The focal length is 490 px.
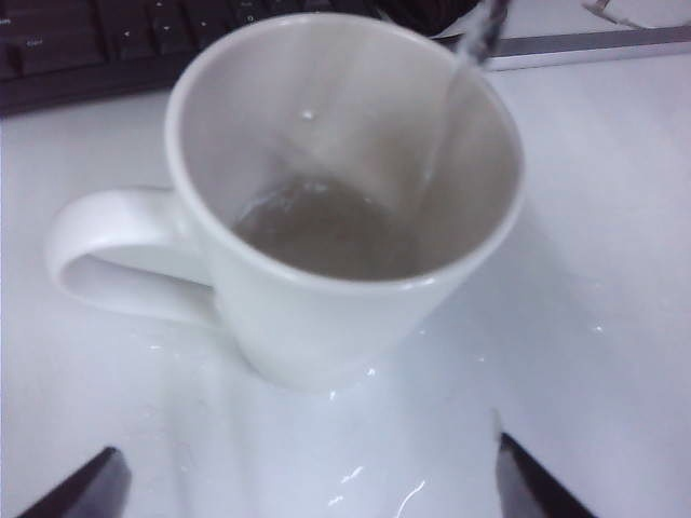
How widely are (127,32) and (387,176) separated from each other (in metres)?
0.169

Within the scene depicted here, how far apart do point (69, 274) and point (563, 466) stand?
0.202 m

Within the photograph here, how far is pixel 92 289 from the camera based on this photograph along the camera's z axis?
0.142 metres

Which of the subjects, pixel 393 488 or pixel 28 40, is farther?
pixel 28 40

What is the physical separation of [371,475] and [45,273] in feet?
0.532

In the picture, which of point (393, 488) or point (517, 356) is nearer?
point (393, 488)

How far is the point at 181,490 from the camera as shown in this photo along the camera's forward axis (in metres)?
0.184

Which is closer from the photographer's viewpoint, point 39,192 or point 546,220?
point 39,192

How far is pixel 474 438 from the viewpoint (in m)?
0.210

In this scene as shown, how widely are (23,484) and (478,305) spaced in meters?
0.200

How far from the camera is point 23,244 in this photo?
0.711 ft

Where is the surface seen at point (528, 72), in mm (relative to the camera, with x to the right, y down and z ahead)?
(115, -124, 327)

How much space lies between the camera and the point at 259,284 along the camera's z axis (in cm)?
10.5

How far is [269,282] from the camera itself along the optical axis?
0.101m

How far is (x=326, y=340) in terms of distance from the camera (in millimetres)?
131

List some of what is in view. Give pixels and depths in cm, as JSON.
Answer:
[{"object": "white cup", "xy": [346, 183], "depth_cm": 18.5}]

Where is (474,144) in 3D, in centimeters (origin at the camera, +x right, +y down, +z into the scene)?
(3.3, -3.2, 13.6)

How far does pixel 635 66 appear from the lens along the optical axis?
1.145 ft
